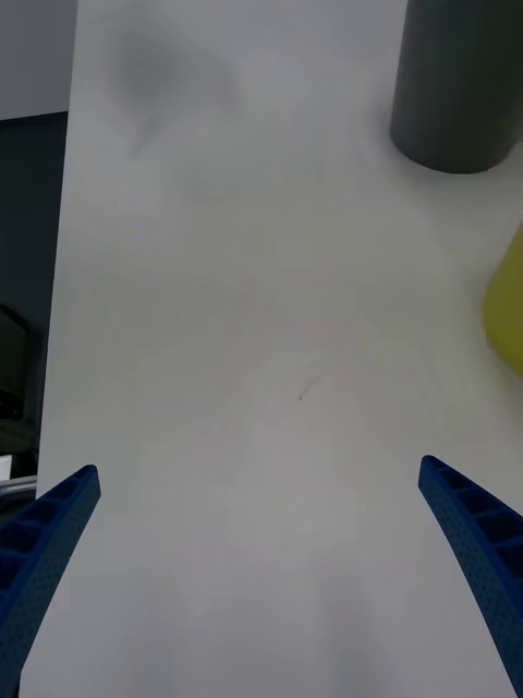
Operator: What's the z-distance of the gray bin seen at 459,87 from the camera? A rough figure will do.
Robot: roughly 429mm
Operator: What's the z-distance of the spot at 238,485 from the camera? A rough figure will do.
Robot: roughly 343mm
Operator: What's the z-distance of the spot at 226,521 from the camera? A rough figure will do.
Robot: roughly 330mm
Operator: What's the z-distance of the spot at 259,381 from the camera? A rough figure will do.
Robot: roughly 388mm
